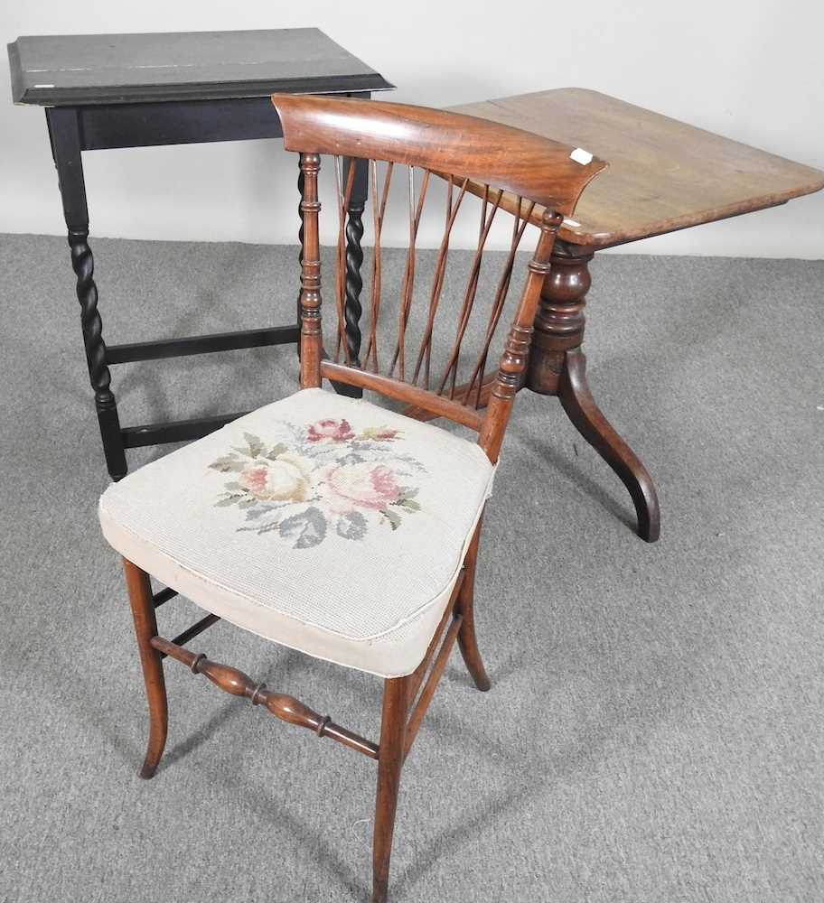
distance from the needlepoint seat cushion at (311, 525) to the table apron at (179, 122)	0.76 m
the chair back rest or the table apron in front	the chair back rest
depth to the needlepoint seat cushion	1.59 m
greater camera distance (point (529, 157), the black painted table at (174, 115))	the black painted table at (174, 115)
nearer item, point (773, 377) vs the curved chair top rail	the curved chair top rail
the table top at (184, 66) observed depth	2.12 m
